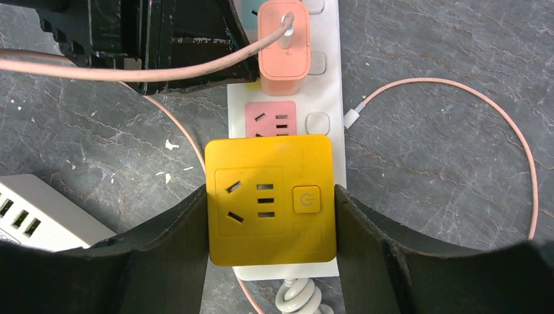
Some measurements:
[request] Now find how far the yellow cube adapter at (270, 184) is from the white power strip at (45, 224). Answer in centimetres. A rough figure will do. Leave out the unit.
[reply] 16
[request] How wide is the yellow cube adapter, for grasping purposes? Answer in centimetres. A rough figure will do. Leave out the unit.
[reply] 6
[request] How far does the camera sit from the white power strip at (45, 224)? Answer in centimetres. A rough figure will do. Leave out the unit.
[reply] 18
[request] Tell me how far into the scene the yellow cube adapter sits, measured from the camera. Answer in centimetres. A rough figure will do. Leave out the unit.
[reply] 13
